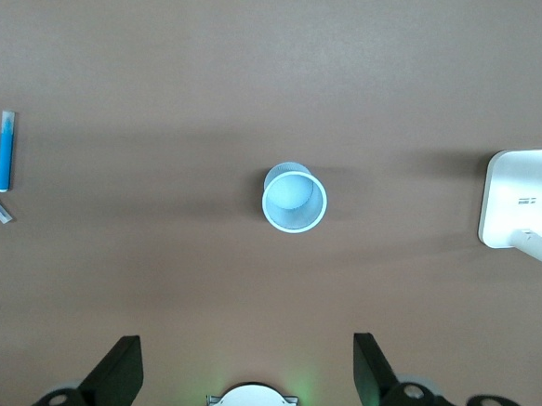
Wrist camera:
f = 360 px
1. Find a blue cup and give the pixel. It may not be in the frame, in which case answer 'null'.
(294, 197)
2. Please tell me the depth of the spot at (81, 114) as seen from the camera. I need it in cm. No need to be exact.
It's roughly 55 cm from the lens.
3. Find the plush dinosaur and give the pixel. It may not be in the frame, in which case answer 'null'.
null
